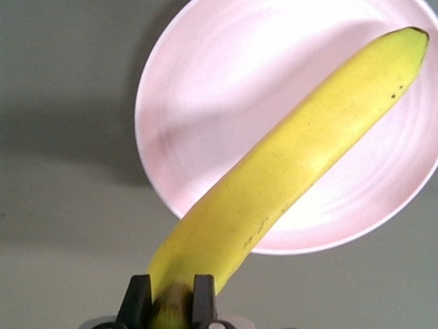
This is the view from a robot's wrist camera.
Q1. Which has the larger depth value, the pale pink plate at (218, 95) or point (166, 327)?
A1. The pale pink plate at (218, 95).

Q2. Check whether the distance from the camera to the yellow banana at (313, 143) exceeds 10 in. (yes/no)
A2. No.

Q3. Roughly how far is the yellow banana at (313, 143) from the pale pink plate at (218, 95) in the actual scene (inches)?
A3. About 3.6 in.

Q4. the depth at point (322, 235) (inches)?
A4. About 11.6 in.

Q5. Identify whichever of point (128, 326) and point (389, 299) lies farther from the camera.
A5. Point (389, 299).

